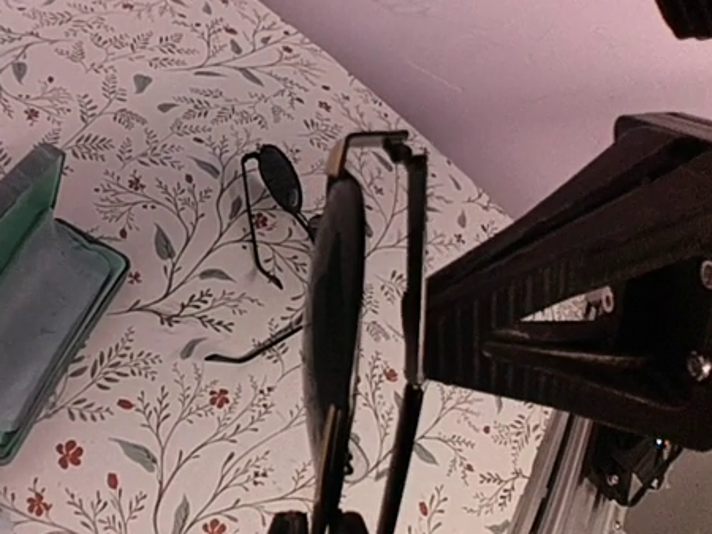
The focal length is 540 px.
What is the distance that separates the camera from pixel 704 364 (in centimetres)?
9.8

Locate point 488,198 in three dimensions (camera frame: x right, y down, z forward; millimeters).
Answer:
(164, -85, 653)

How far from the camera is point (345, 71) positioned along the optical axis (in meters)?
0.660

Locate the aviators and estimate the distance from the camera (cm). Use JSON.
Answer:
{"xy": [336, 285], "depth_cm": 8.7}

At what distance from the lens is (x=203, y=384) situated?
335 mm

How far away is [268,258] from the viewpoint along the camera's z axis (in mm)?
422

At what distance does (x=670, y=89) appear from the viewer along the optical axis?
541 millimetres

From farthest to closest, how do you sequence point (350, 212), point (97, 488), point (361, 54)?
point (361, 54) → point (97, 488) → point (350, 212)

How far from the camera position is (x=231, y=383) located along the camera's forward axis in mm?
346

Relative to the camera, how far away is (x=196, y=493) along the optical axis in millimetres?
291

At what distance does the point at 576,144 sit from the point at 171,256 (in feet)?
1.663

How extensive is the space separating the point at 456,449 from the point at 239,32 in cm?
51.3

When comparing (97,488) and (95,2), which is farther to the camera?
(95,2)

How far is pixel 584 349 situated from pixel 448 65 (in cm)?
61.5

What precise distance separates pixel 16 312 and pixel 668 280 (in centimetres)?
32.7

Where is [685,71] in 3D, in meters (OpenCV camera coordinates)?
(0.388, -0.224, 0.522)

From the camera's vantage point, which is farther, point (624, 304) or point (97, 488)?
point (97, 488)

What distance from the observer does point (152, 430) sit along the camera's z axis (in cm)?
29.9
